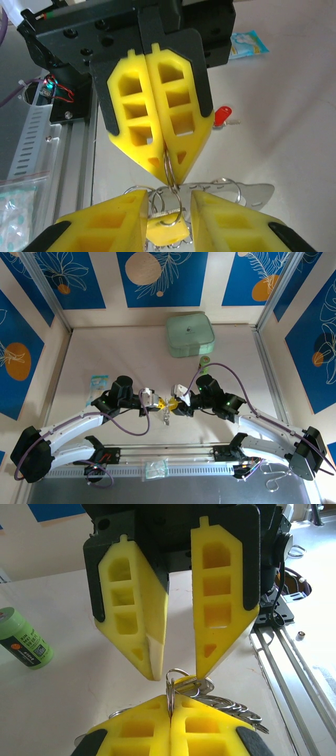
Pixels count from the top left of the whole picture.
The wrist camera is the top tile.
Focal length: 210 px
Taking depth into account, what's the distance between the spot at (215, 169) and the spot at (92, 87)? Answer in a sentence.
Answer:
Taking depth into account, the spot at (215, 169) and the spot at (92, 87) are 0.281 m apart.
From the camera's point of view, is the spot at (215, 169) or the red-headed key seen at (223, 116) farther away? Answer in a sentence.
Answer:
Of the red-headed key seen at (223, 116) and the spot at (215, 169), the one with the larger depth is the red-headed key seen at (223, 116).
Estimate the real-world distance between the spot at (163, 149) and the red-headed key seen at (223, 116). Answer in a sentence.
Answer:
A straight line from the spot at (163, 149) to the red-headed key seen at (223, 116) would be 0.273 m long.
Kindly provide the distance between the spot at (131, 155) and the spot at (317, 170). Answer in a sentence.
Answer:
The distance of the spot at (131, 155) from the spot at (317, 170) is about 0.302 m.
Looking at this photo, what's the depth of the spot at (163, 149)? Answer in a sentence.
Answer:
The z-distance from the camera to the spot at (163, 149) is 0.096 m.
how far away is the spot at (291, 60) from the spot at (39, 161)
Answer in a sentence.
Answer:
The spot at (39, 161) and the spot at (291, 60) are 0.512 m apart.
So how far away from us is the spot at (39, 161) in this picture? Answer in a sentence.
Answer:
The distance from the camera to the spot at (39, 161) is 0.321 m.
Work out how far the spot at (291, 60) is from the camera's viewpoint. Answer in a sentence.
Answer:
The camera sees the spot at (291, 60) at a depth of 0.430 m.
